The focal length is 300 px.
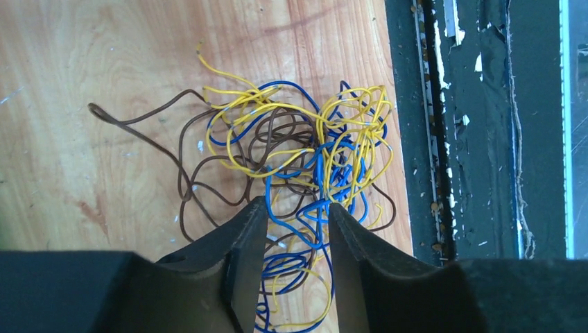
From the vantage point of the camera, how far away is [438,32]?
0.715ft

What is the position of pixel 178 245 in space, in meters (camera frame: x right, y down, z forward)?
(-0.075, 0.047, 0.184)

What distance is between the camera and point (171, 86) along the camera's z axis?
173mm

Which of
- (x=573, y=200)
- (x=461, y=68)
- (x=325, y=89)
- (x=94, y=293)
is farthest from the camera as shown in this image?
(x=573, y=200)

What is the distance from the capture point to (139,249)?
0.178 meters

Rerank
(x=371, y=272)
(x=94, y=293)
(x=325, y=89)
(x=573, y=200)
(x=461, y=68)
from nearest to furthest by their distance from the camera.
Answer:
(x=94, y=293)
(x=371, y=272)
(x=325, y=89)
(x=461, y=68)
(x=573, y=200)

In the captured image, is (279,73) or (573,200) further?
(573,200)

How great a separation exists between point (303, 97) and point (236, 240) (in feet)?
0.411

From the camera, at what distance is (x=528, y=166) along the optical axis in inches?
9.83

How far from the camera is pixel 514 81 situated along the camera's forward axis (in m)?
0.236

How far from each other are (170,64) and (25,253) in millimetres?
159

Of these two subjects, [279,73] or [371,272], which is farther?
[279,73]

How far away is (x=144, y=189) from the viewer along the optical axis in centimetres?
17.5

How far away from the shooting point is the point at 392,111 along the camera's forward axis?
213 mm

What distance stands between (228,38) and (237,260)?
0.474 ft

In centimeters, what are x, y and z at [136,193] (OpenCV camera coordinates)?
(-9.5, 1.4, 17.5)

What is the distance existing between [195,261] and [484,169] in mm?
245

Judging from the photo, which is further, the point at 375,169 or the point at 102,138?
the point at 375,169

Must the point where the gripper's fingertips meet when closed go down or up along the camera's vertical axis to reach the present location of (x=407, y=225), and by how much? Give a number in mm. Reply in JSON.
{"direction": "down", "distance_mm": 24}

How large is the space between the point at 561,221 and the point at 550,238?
0.018 metres

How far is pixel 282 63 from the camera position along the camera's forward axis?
189mm

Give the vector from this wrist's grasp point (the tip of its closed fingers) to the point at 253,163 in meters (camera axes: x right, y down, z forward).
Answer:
(-0.028, -0.022, 0.040)

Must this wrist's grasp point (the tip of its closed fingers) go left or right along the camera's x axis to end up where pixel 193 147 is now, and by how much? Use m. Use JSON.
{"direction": "left", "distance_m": 0.063}

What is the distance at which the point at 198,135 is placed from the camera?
180mm

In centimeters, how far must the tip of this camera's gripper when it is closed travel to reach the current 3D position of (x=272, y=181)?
4.9

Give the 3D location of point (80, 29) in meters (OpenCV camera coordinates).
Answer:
(-0.117, -0.075, 0.158)

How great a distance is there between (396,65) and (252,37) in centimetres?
10.5
